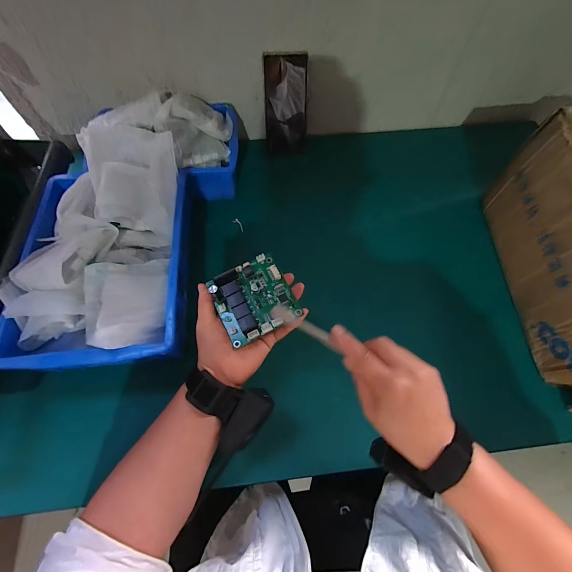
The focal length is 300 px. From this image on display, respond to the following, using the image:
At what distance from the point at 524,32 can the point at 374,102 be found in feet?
0.888

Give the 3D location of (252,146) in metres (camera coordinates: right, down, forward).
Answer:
(-0.063, -0.265, 0.561)

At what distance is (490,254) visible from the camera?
46.3cm

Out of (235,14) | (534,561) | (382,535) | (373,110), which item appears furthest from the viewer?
(373,110)

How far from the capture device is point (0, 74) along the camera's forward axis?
459 millimetres

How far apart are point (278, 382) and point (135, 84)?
1.778ft

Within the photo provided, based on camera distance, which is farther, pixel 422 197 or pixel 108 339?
pixel 422 197

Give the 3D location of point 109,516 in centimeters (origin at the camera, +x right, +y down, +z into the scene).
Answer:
(-16.3, 21.2, 27.3)

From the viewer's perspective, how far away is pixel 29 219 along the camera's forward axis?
0.404 m

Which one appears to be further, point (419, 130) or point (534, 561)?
point (419, 130)

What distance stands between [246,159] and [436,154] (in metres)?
0.382

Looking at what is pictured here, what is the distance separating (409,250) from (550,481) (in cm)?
107.5

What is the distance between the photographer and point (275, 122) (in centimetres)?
54.3

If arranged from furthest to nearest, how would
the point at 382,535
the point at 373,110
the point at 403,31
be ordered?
the point at 373,110
the point at 403,31
the point at 382,535

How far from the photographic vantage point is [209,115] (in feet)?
1.603

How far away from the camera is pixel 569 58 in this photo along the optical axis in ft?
1.873

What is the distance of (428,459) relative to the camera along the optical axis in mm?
263

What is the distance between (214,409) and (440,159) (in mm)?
613

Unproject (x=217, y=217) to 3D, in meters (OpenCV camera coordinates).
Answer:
(-0.118, -0.119, 0.512)

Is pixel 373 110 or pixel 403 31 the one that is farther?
pixel 373 110

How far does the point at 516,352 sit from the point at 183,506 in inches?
18.35

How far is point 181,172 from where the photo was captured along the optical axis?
0.454m

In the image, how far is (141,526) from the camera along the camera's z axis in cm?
27.4
